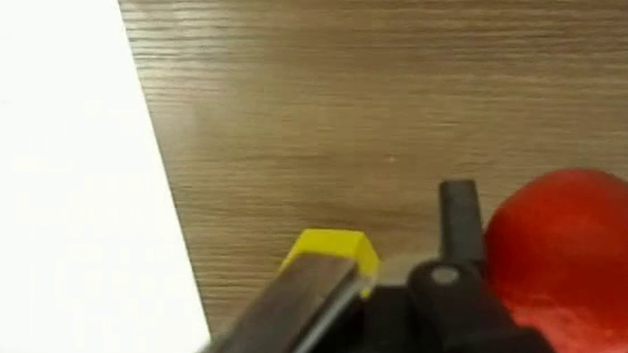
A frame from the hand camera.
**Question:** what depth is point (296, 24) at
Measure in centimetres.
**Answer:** 32.1

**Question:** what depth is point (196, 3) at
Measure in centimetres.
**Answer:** 33.3

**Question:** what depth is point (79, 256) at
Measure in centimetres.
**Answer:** 141.2

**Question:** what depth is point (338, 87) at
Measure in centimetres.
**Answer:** 32.8

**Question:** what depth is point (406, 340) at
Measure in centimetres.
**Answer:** 11.9

